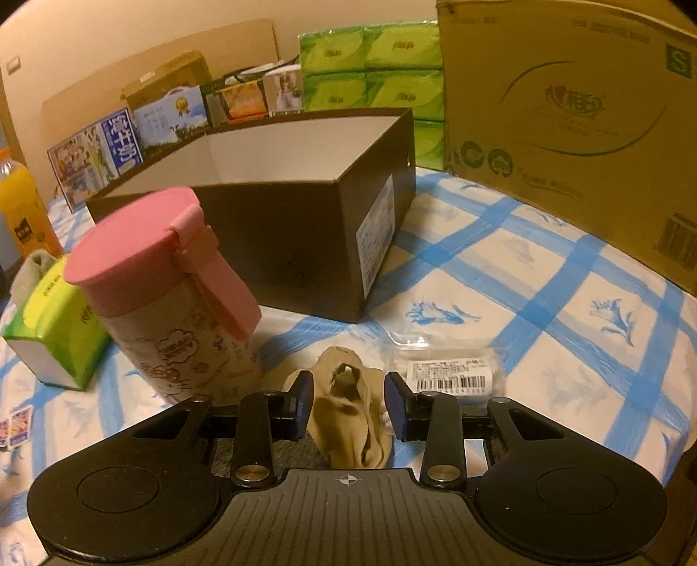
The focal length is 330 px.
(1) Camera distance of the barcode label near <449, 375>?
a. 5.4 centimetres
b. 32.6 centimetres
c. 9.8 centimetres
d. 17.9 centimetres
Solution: d
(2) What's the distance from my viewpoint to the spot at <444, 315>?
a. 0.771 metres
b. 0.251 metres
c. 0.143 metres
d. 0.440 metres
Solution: b
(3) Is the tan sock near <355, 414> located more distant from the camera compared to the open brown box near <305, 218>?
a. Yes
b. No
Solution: b
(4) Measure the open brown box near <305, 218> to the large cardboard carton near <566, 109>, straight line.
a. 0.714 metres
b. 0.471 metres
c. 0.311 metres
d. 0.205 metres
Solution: c
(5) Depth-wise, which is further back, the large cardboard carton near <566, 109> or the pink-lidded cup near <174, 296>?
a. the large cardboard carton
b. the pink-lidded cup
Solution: a
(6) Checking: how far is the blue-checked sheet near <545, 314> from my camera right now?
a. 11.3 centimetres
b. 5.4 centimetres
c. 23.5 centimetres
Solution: c
